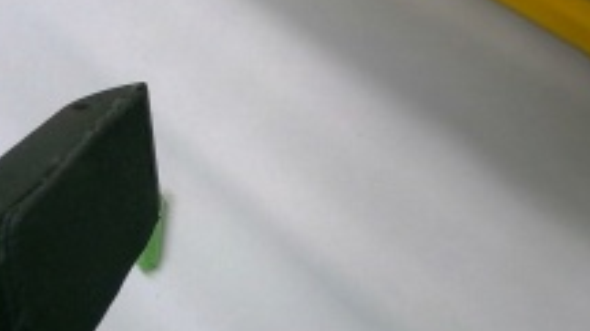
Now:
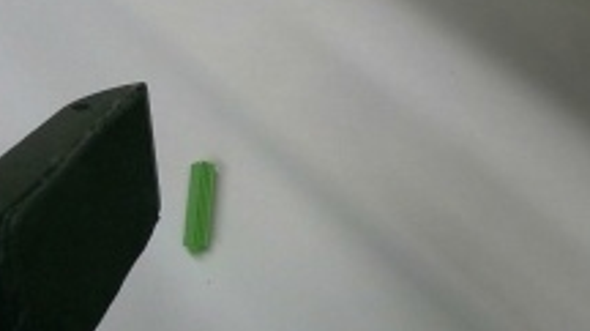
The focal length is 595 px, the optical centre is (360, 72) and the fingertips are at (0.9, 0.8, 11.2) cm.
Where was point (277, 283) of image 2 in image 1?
[216, 295]
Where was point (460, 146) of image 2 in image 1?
[375, 178]
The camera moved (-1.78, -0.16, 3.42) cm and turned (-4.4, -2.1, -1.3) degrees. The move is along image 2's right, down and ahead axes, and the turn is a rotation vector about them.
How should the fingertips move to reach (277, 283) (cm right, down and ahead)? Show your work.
Same point in image 1: (216, 295)
Lens distortion: small
With the camera's turn undone = (216, 295) rotated by (4.4, 2.1, 1.3) degrees = (238, 240)
Disparity in y = 240 - 283 = -43 px
Pixels from centre = 240 - 72 = 168 px
Depth = (focal length * move down - pixels from centre * move ahead) / disparity = (595 * (-0.16) - 168 * 3.42) / (-43) = (-95.2 - 574.56) / (-43) = -669.76 / (-43) = 15.6 cm
Right of the camera = (x - centre x) * depth / focal length = (277 - 360) * 15.6 / 595 = -2.2 cm
Down from the camera = (y - centre y) * depth / focal length = (283 - 72) * 15.6 / 595 = 5.5 cm
Offset = (right, down, depth) - fingertips = (-2.2, 5.5, 15.6) - (0.9, 0.8, 11.2) = (-3.1, 4.7, 4.4) cm
Between the fingers? no
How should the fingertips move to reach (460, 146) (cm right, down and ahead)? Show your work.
Same point in image 1: (375, 178)
Lens distortion: small
With the camera's turn undone = (375, 178) rotated by (4.4, 2.1, 1.3) degrees = (395, 132)
Disparity in x = 395 - 460 = -65 px
Pixels from centre = 395 - 360 = 35 px
Depth = (focal length * move right - pixels from centre * move ahead) / disparity = (595 * (-1.78) - 35 * 3.42) / (-65) = (-1059.1 - 119.7) / (-65) = -1178.8 / (-65) = 18.1 cm
Right of the camera = (x - centre x) * depth / focal length = (460 - 360) * 18.1 / 595 = 3.0 cm
Down from the camera = (y - centre y) * depth / focal length = (146 - 72) * 18.1 / 595 = 2.3 cm
Offset = (right, down, depth) - fingertips = (3.0, 2.3, 18.1) - (0.9, 0.8, 11.2) = (2.1, 1.5, 6.9) cm
Between the fingers? no
